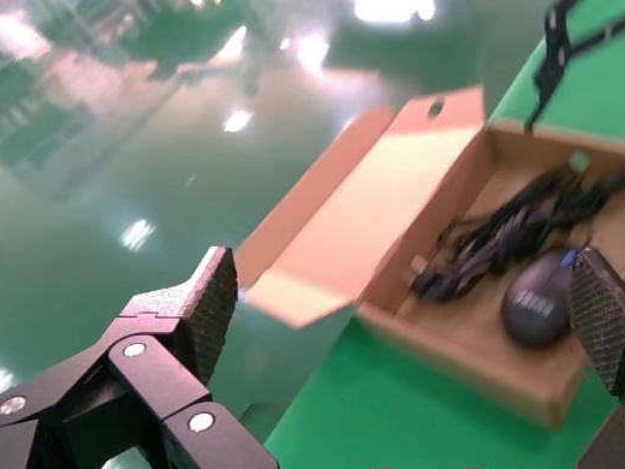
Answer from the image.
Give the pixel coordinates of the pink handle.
I can't spot any pink handle.
